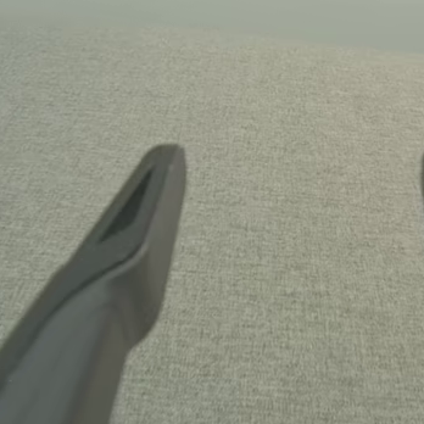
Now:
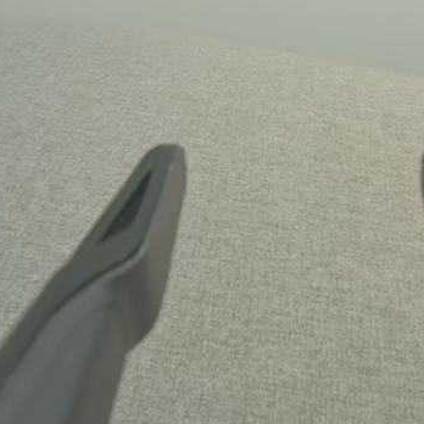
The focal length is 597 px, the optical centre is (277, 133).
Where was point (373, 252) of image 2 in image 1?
[350, 249]
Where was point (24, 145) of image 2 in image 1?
out of view
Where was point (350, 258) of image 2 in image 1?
[325, 257]
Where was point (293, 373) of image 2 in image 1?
[268, 392]
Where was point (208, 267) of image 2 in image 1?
[173, 280]
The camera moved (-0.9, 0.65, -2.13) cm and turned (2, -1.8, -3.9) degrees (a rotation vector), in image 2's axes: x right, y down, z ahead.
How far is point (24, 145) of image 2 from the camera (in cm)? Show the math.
Same point in image 1: out of view, so can't triangulate
Depth by eye ≈ 32.8 cm
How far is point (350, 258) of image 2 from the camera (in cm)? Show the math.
Same point in image 1: (325, 257)
Lens distortion: small
With the camera's turn undone = (325, 257) rotated by (-2, 1.8, 3.9) degrees = (335, 283)
Shift in y = 283 − 258 = 25 px
Pixels from centre = 283 − 133 = 150 px
Depth = (focal length × move down − pixels from centre × move ahead) / shift = (597 × 0.65 − 150 × (-2.13)) / 25 = (388.05 − (-319.5)) / 25 = 707.55 / 25 = 28.3 cm
